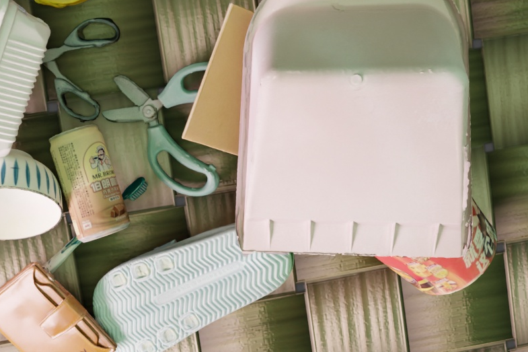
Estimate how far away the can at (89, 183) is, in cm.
66.2
